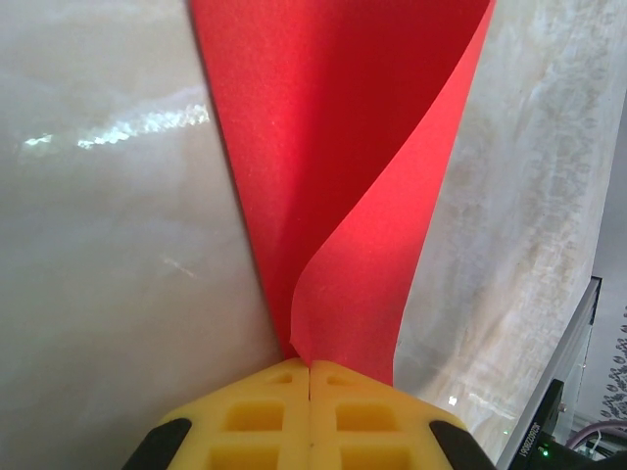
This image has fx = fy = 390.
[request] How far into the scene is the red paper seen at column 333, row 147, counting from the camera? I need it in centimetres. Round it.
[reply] about 8 centimetres
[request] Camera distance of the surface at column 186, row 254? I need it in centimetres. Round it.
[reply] about 7 centimetres
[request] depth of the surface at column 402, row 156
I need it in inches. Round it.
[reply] about 4 inches
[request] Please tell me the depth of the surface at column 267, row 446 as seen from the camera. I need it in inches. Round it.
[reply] about 2 inches
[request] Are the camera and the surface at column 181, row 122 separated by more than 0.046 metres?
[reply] yep
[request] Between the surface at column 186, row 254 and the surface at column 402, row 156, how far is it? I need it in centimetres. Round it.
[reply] about 6 centimetres
